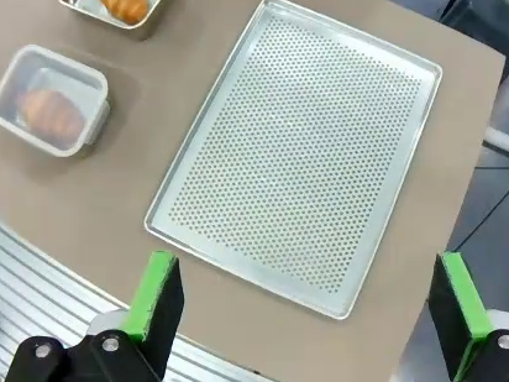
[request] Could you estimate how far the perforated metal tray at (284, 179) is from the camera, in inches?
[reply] Roughly 24.5 in from the viewpoint.
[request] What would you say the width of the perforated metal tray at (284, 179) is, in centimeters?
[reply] It's about 30.9 cm across.
